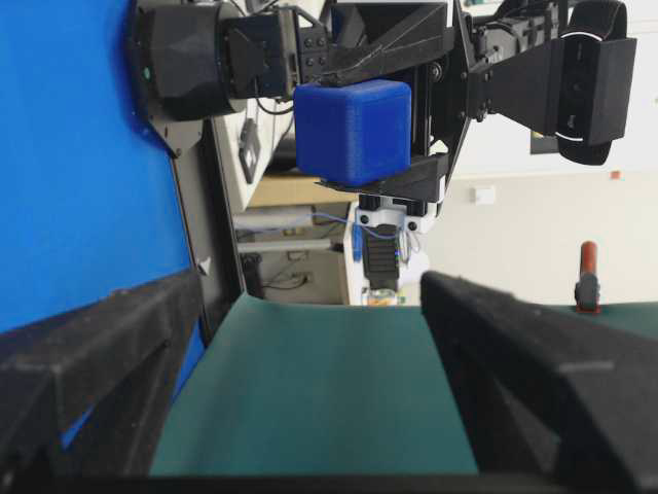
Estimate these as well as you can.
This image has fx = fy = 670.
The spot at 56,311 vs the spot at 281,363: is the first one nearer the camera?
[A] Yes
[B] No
[A]
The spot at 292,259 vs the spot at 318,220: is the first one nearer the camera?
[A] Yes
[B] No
[B]
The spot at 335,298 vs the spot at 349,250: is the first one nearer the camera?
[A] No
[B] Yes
[A]
